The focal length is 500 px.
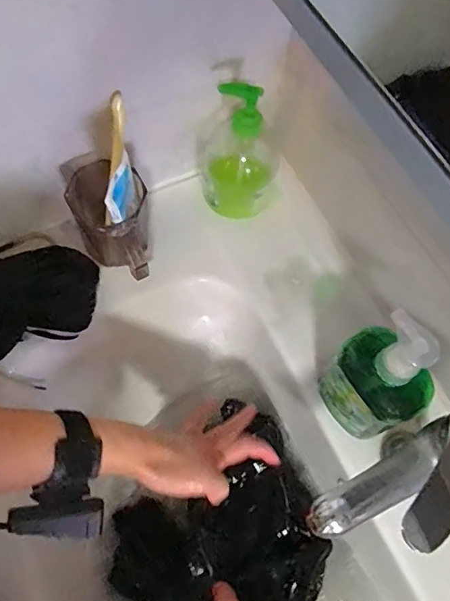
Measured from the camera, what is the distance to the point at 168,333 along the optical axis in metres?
0.60

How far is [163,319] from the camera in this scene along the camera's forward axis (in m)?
0.59

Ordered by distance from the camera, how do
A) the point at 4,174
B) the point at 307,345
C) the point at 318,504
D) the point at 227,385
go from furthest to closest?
the point at 227,385 > the point at 307,345 > the point at 4,174 > the point at 318,504

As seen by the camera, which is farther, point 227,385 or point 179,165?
point 227,385

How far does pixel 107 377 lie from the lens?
58.5 cm

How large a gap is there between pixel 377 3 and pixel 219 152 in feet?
0.73

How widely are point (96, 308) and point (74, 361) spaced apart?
0.216 feet

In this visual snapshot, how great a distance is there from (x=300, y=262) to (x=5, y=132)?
329 millimetres

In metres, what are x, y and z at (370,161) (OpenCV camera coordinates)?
(0.153, -0.147, 0.528)

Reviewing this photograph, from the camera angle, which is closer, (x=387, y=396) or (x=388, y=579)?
(x=387, y=396)

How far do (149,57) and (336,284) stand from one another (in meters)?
0.30

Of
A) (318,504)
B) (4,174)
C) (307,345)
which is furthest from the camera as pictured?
(307,345)

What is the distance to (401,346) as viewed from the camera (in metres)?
0.38

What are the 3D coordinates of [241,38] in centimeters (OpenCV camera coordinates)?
(1.5, -24.8, 47.3)

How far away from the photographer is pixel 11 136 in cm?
45.4

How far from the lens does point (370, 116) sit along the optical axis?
1.679 ft

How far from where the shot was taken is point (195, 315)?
0.60m

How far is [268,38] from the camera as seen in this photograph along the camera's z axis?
1.606 feet

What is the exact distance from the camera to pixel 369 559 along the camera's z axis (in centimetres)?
53.5

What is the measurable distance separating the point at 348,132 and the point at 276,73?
99 millimetres

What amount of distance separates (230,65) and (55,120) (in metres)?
0.18

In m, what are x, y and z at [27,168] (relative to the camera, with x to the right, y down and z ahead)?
(-0.197, -0.132, 0.493)

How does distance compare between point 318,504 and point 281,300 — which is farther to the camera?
point 281,300
